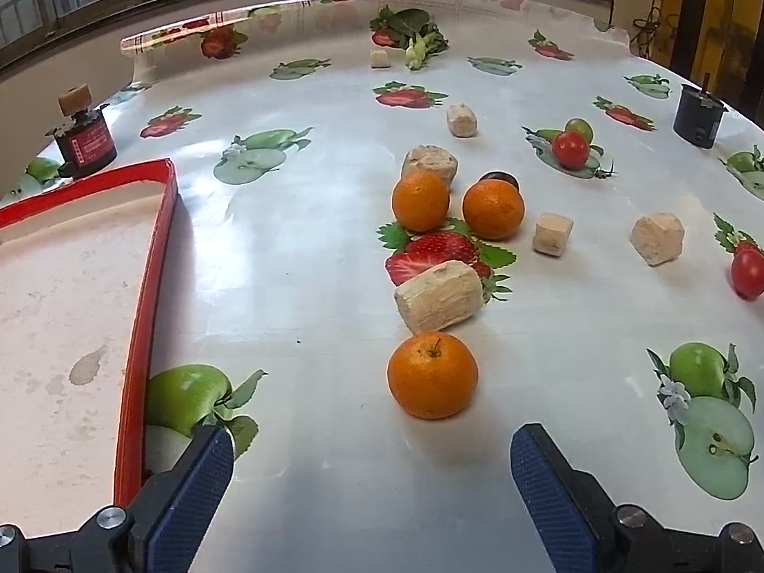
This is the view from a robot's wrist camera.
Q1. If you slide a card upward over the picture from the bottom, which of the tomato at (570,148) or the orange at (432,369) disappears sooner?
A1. The orange.

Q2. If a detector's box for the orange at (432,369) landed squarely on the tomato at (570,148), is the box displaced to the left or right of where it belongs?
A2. Right.

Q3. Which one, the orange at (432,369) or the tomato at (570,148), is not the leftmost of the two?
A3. The tomato.

